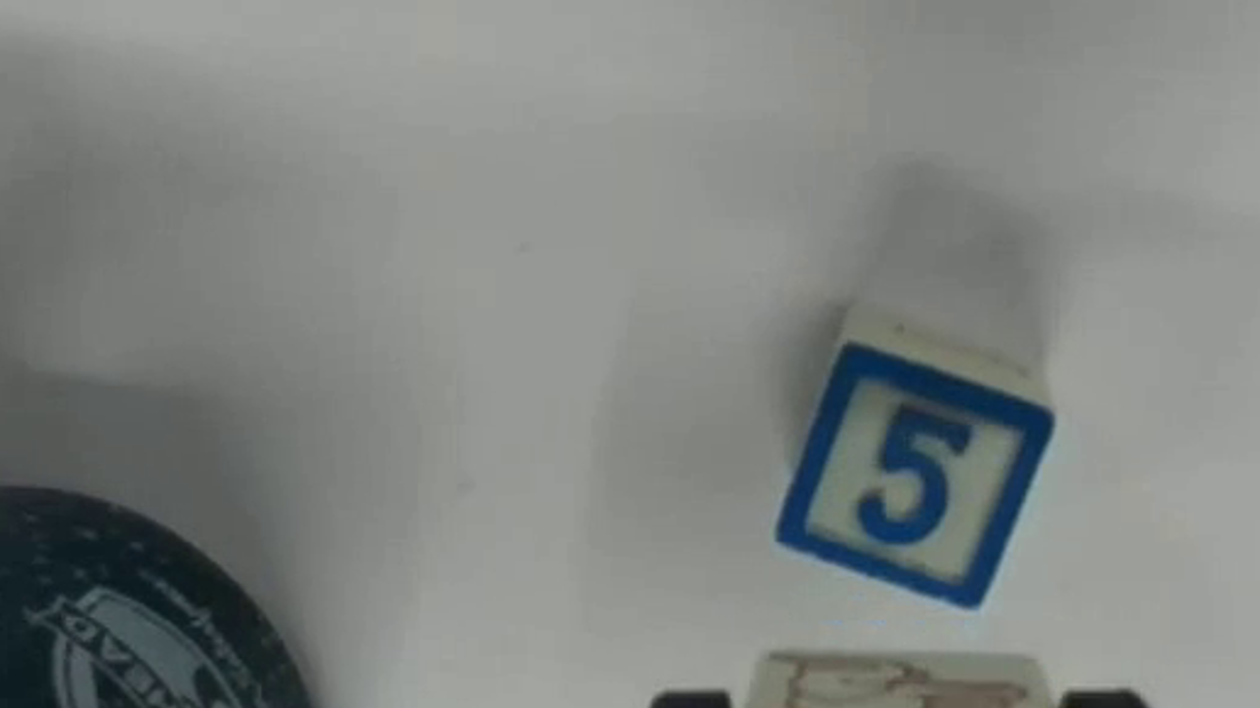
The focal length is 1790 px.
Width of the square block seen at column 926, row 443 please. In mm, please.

About 29 mm.

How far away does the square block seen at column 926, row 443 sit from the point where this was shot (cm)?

23.3 cm, roughly.

